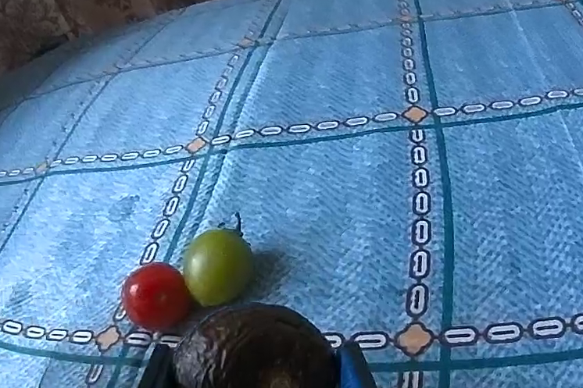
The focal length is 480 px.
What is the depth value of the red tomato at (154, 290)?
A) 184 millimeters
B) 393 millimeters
A)
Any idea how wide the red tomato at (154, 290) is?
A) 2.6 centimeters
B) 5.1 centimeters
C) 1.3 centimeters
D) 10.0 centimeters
A)
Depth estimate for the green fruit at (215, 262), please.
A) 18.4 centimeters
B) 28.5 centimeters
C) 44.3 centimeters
A)
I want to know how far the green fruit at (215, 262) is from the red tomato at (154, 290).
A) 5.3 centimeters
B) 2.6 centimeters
B)
